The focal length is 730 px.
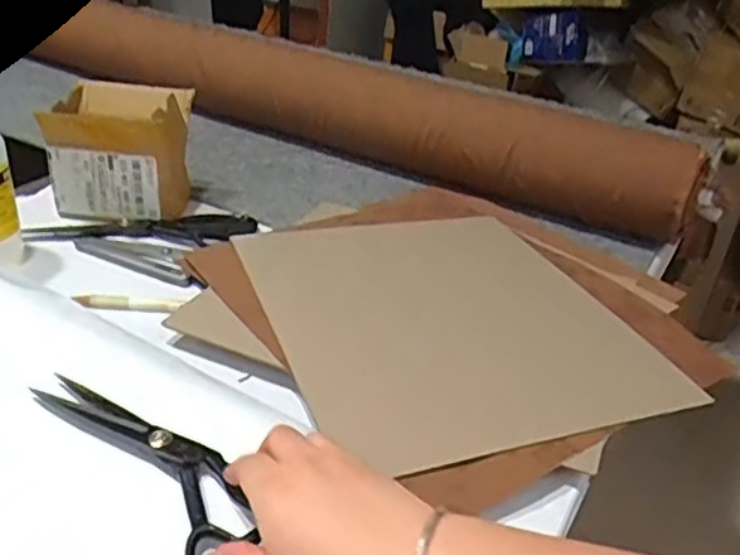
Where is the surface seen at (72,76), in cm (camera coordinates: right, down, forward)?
(-48.8, -33.0, 120.3)

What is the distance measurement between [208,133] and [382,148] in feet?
0.91

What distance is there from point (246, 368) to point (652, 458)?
1099 millimetres

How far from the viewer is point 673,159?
764 mm

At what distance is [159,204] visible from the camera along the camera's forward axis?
0.79 meters

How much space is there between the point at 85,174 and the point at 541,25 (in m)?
1.58

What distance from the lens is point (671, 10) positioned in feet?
6.64

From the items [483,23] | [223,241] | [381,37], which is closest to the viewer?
[223,241]

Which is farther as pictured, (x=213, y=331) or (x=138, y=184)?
(x=138, y=184)

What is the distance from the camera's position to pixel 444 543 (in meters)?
0.35

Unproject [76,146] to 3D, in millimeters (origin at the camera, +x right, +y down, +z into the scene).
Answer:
(-306, -136, 764)

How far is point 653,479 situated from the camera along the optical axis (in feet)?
4.66

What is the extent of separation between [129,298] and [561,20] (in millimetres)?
1650

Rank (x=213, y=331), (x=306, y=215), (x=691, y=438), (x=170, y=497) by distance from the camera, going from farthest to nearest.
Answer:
(x=691, y=438), (x=306, y=215), (x=213, y=331), (x=170, y=497)

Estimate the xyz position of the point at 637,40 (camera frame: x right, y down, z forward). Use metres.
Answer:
(0.764, -0.676, 2.095)

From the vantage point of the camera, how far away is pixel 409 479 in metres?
0.48

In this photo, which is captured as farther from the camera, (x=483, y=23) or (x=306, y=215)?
(x=483, y=23)

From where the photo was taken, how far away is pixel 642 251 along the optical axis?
822 millimetres

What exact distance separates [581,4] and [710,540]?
137.1 cm

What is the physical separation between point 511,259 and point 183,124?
0.39m

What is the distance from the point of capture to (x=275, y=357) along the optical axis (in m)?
0.58

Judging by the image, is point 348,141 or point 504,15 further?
point 504,15

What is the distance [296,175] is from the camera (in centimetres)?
94.9
